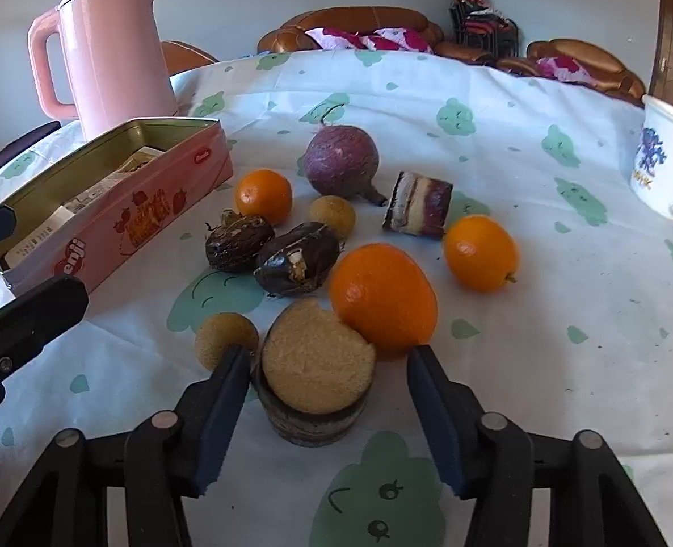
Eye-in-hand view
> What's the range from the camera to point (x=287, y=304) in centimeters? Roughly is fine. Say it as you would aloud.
seventeen centimetres
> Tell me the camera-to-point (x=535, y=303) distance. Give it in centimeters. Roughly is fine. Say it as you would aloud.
sixteen centimetres
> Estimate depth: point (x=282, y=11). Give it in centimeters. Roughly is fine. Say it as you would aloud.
two hundred twenty-three centimetres
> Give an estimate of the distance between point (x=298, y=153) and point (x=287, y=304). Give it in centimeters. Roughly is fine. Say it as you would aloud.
seventeen centimetres
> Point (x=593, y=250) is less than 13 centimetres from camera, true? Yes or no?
no
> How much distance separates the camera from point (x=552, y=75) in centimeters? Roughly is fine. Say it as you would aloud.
two hundred thirty-two centimetres
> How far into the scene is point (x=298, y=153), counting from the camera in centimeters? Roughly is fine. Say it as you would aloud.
twenty-nine centimetres
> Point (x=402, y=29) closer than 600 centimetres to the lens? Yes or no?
yes
